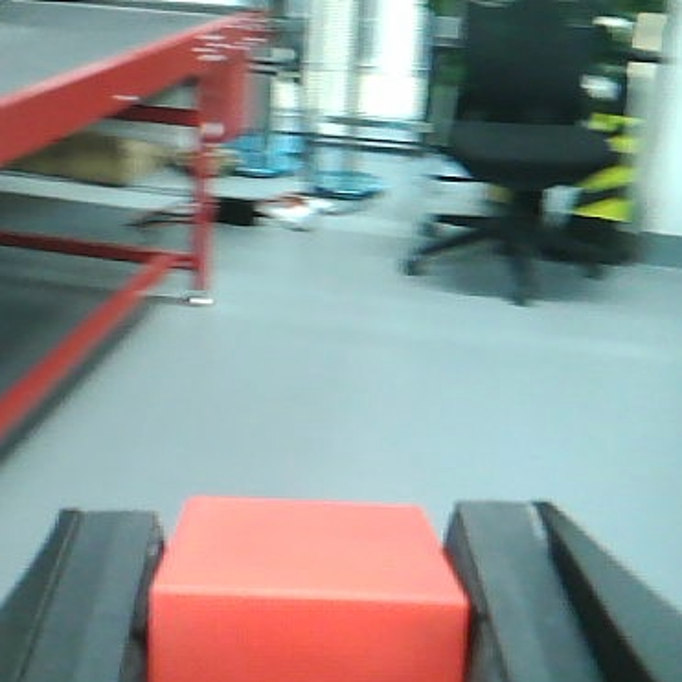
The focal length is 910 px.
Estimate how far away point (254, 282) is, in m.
2.785
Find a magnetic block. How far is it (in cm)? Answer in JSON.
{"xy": [307, 620], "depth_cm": 9.1}
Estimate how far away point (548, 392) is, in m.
2.209
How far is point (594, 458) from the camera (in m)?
1.962
